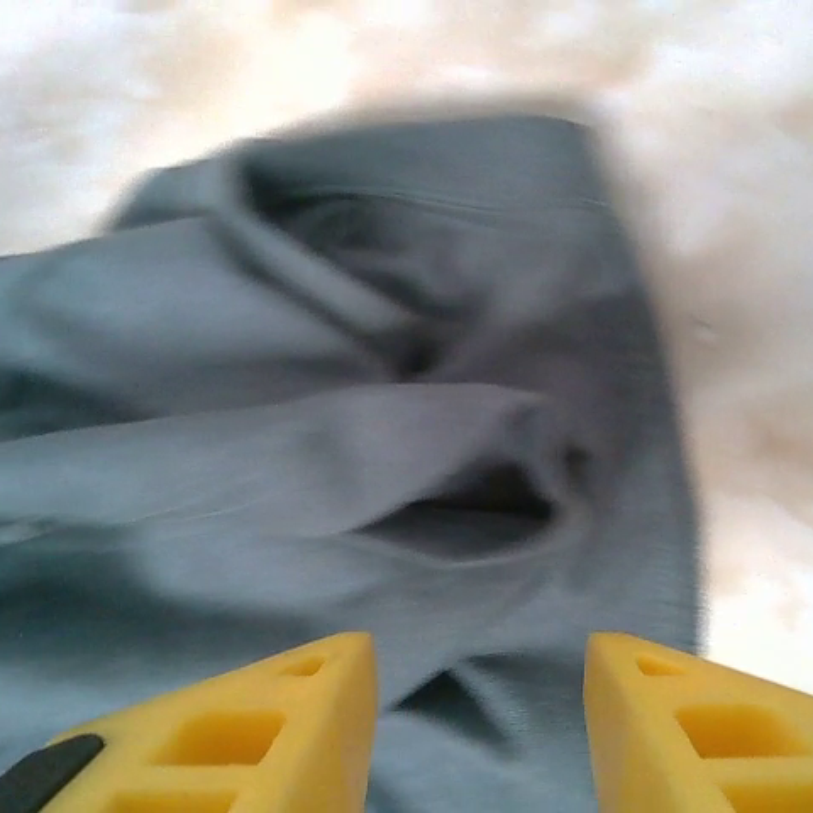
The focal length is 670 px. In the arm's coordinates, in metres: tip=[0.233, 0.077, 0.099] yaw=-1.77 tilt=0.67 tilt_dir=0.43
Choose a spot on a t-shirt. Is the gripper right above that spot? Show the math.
T-shirt: at (273, 337)
Spot straight below the gripper: (619, 574)
Error right in the picture ≈ -0.080 m
Error up in the picture ≈ 0.062 m
Picture right, in the arm's axes = (cos(yaw), sin(yaw)) = (cos(-1.77), sin(-1.77)) = (-0.198, -0.980)
Picture up, in the arm's axes = (-sin(yaw), cos(yaw)) = (0.980, -0.198)
Move = error right × picture right + error up × picture up = -0.080 × (-0.198, -0.980) + 0.062 × (0.980, -0.198) = (0.077, 0.066) m
New position = tip + move = (0.233, 0.077) + (0.077, 0.066) = (0.310, 0.143) m
Distance to move = √(0.077² + 0.066²) = 0.101 m
Lined up (within 0.02 m)? 0.101 ≥ 0.02, so no
